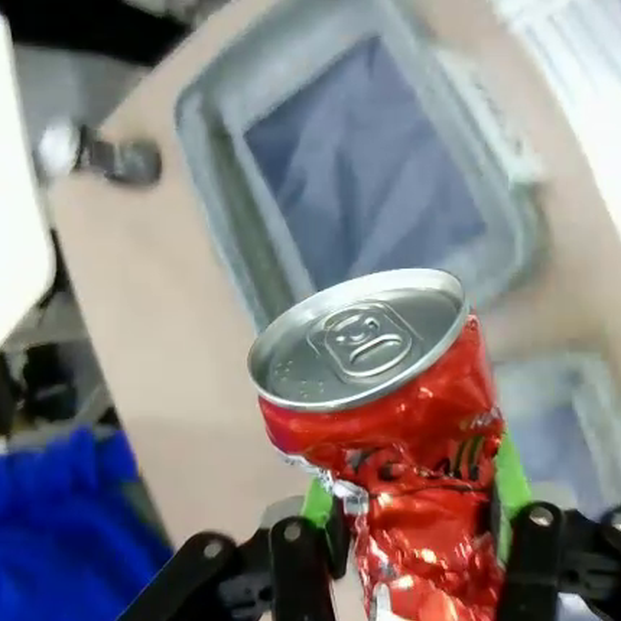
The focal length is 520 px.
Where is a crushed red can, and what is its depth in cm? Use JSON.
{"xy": [373, 379], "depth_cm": 10.9}
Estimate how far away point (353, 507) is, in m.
0.115
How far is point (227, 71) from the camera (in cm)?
43.8
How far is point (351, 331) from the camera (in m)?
0.121
